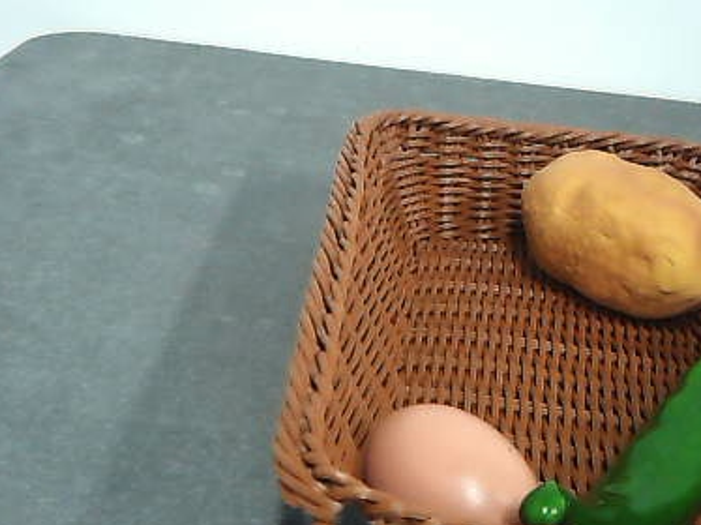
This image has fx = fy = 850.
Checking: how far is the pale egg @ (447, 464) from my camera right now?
23.8 cm.

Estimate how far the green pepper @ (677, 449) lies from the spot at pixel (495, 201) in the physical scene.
19.2 cm.

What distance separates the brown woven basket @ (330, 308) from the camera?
27.1 cm.

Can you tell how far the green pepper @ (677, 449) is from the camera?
26.8 cm.

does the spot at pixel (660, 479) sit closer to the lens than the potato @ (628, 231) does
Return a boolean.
True

